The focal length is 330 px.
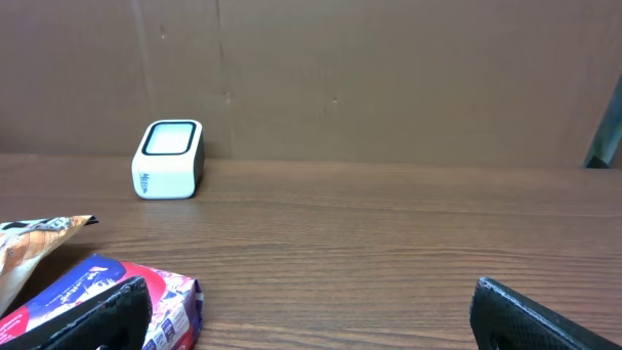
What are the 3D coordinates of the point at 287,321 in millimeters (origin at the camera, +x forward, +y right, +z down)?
(307, -22, 136)

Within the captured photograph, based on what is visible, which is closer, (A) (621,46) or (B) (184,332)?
(B) (184,332)

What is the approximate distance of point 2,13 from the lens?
1.827ft

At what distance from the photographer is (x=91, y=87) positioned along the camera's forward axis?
607mm

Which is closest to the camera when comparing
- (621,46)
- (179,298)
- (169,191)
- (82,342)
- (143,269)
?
(82,342)

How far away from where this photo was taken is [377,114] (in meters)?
0.610

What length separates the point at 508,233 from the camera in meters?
0.438

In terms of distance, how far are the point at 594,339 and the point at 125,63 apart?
0.689 m

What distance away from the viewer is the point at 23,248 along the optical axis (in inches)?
12.09

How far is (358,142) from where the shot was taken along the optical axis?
63.6 centimetres

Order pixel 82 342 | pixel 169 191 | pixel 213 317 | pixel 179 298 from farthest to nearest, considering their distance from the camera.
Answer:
pixel 169 191 > pixel 213 317 > pixel 179 298 > pixel 82 342

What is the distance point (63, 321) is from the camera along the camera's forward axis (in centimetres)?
6.5

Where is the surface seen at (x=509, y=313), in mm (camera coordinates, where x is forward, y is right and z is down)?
(77, 46, 32)

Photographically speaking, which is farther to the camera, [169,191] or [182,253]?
[169,191]

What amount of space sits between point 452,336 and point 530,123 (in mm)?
481

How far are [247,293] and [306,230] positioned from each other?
12.6cm

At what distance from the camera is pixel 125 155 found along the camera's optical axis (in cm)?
66.3

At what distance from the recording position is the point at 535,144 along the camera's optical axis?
0.626m

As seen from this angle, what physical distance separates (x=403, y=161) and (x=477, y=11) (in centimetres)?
27.8

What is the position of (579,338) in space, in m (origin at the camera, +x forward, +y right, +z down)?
(0.061, 0.049, 0.030)

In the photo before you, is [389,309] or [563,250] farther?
[563,250]

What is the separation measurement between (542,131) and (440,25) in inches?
11.16

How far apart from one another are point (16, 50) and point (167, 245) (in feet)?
1.634
